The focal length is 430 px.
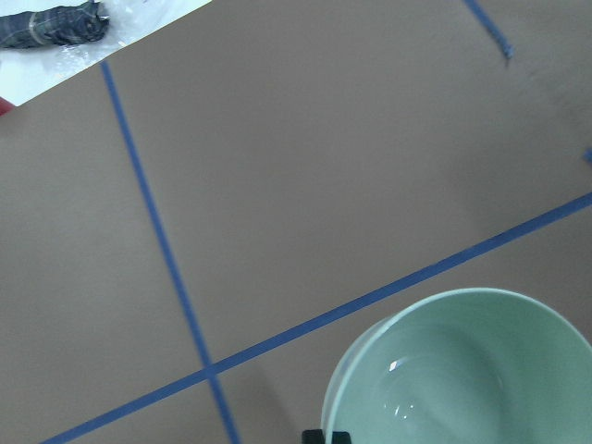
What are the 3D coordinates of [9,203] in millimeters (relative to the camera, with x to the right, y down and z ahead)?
(-347, -26, 520)

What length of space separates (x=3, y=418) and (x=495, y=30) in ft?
2.114

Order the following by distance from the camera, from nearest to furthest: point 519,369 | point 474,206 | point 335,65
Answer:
point 519,369 → point 474,206 → point 335,65

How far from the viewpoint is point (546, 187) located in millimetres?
377

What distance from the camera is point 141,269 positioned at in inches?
17.86

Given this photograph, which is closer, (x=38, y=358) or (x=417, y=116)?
(x=417, y=116)

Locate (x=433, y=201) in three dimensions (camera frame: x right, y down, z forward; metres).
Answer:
(0.127, -0.022, 0.398)

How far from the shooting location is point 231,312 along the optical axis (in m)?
0.419

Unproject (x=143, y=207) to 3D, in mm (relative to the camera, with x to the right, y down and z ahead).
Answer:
(-167, -18, 471)

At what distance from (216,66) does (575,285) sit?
1.379ft

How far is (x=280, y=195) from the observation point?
0.436 meters

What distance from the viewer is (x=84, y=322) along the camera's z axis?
455 mm

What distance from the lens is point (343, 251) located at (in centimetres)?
40.7

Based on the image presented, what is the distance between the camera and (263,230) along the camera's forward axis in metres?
0.432

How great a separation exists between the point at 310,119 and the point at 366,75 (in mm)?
74

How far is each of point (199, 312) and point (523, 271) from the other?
299 millimetres

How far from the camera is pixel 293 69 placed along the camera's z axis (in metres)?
0.468

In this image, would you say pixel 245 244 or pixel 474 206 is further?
pixel 245 244

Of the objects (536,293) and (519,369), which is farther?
(536,293)

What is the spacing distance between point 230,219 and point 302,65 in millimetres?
185

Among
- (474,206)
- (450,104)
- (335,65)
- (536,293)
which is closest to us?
(536,293)

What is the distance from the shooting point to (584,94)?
1.272ft

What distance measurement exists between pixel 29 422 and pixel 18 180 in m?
0.279
